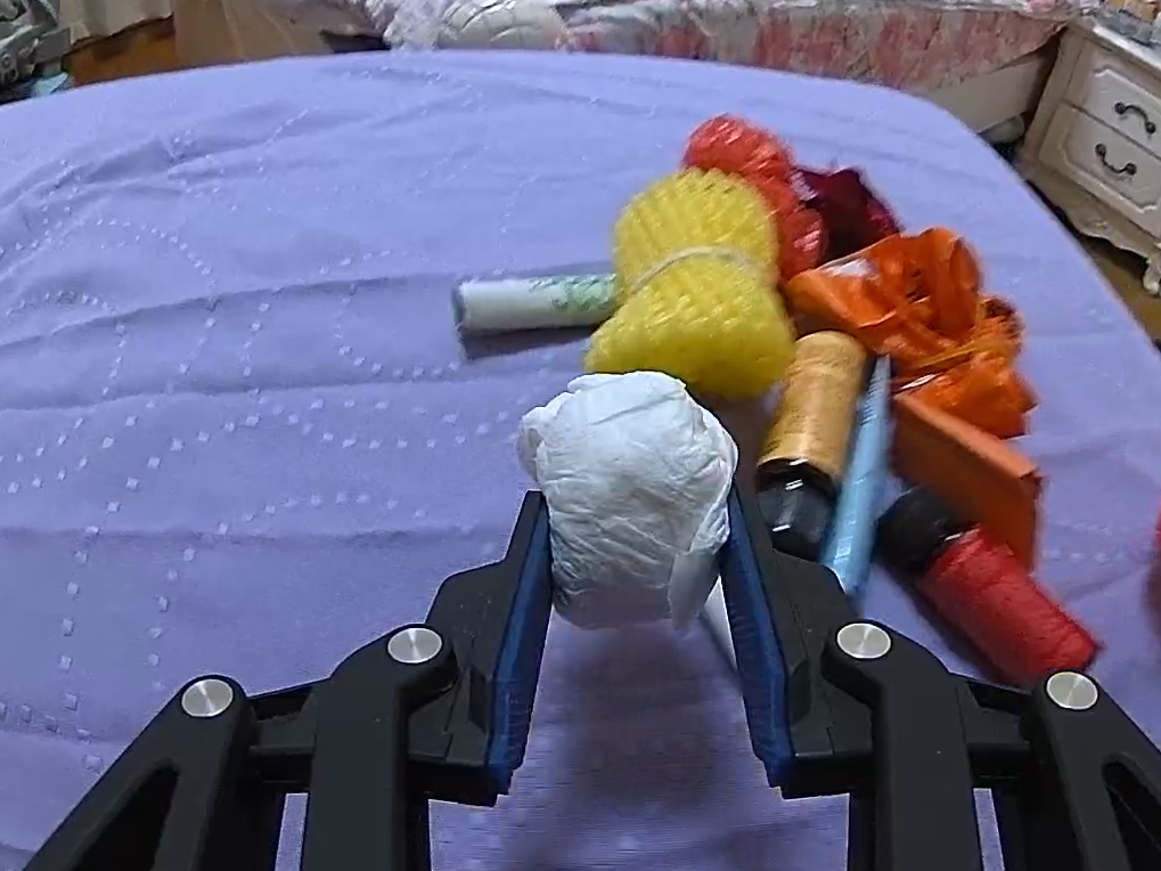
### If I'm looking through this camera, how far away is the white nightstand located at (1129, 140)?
The depth is 137.3 centimetres.

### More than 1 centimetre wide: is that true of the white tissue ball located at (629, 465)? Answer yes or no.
Yes.

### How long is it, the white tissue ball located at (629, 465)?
It measures roughly 4.1 centimetres.

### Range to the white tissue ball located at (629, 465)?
Somewhere near 10.6 centimetres.

